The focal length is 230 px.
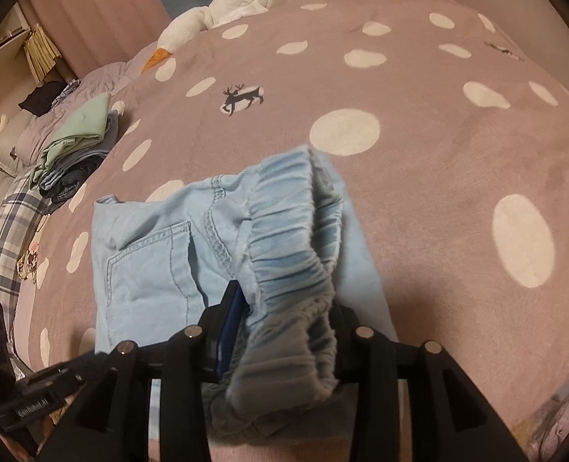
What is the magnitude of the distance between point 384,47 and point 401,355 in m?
0.426

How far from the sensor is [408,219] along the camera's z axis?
13.6 cm

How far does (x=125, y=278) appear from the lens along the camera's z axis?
0.154m

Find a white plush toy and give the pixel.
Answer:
[221,11]

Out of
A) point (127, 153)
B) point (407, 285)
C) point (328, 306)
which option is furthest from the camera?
point (127, 153)

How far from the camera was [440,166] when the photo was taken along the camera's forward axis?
0.145 metres

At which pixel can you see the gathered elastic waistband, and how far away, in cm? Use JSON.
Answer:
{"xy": [293, 253], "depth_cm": 9.7}

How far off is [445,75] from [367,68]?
0.366 feet

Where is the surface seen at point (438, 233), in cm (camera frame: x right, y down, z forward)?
(9.8, 0.2, 12.5)

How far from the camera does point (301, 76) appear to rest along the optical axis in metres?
0.276

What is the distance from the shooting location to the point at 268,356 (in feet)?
0.248

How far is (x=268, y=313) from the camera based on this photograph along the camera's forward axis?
0.302 ft

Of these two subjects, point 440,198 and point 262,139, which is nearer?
point 440,198

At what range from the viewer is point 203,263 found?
13.8cm

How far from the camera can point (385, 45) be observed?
0.278 m

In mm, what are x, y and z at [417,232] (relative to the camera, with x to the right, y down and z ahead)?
(84, 1, 130)

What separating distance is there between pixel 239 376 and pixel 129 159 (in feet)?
1.306

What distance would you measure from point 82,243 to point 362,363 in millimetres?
382

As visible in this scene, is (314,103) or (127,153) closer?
(314,103)
